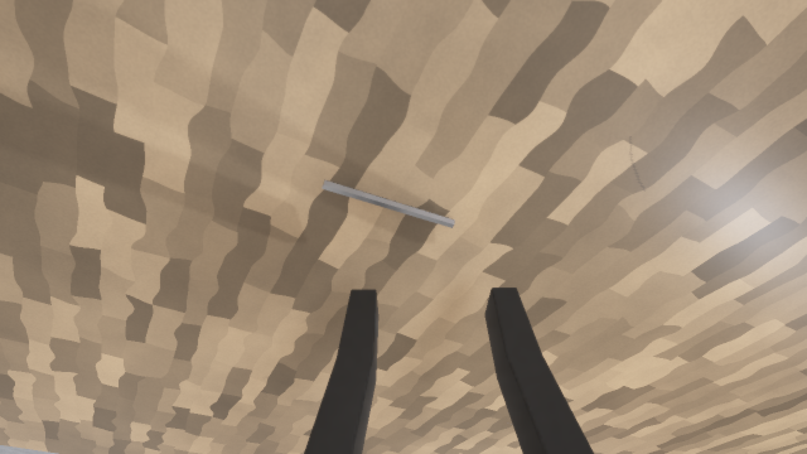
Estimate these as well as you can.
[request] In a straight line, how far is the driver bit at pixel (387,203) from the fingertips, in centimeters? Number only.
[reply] 4
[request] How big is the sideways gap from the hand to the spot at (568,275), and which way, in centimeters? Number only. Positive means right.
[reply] +5
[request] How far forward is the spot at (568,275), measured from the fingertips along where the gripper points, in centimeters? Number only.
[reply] 2
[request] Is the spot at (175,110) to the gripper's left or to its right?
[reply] left
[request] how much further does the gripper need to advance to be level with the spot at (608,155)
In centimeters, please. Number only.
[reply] 2
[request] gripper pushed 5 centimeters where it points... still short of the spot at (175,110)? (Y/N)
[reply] N
